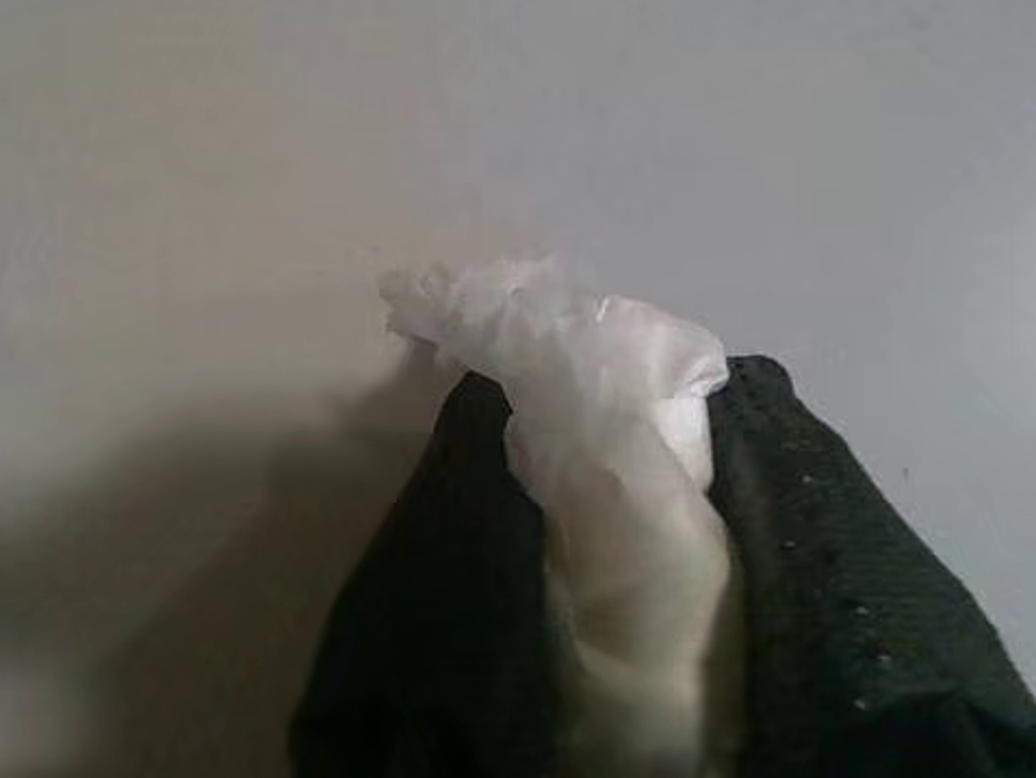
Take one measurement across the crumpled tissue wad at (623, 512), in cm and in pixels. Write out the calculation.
Real size ≈ 4.8 cm
Opposite edges: (528, 261), (720, 766)
Size in pixels = √((720 - 528)² + (766 - 261)²) = 540 px
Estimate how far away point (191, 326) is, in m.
0.10
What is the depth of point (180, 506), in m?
0.10
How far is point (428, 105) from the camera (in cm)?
11.7
